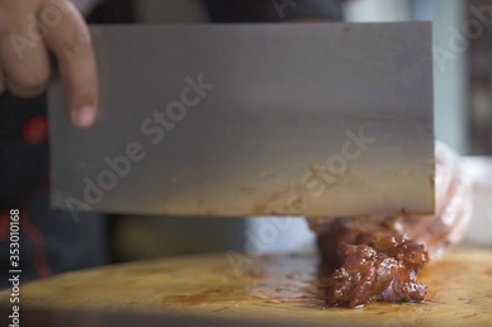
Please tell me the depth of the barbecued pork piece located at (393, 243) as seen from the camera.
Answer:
24.1 in
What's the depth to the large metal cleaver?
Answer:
25.7 in
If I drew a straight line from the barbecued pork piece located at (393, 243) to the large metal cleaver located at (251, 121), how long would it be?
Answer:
4.5 in
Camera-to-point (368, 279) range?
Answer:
22.8 in
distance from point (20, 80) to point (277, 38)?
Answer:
5.9 in
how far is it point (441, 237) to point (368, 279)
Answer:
5.7 in
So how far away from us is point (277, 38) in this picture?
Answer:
25.4 in
